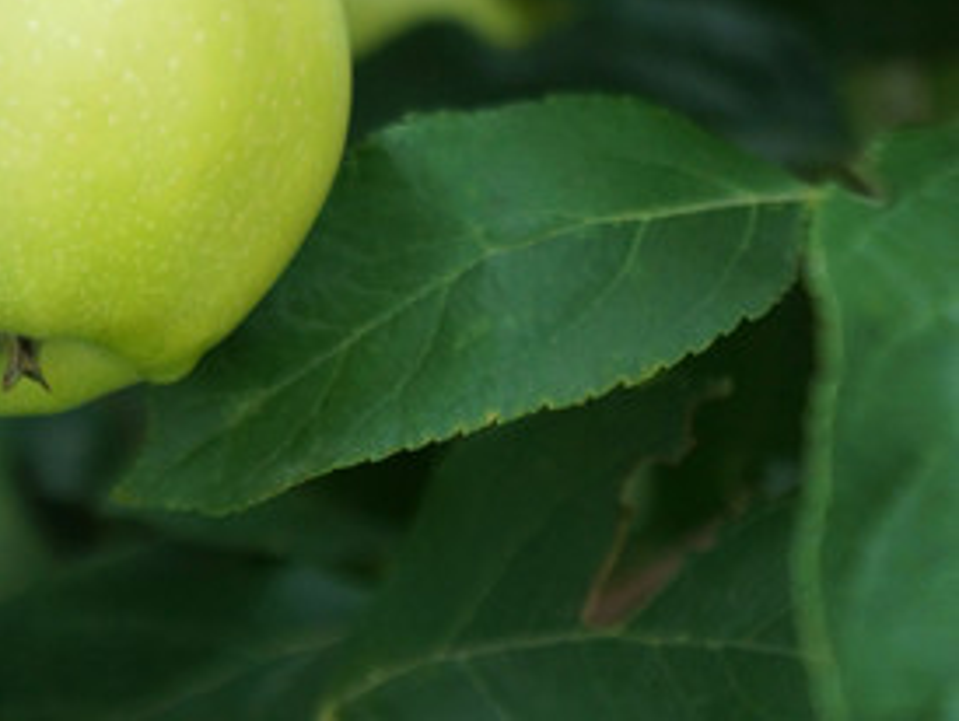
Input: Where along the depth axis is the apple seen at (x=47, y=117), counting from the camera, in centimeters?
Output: Roughly 35.2 cm from the viewpoint.
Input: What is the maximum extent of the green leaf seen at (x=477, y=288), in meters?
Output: Looks like 0.086 m.
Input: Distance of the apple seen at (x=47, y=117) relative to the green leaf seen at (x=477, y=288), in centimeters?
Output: The distance is about 6.4 cm.
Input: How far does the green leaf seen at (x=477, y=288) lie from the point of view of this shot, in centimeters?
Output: I'd estimate 38.6 cm.
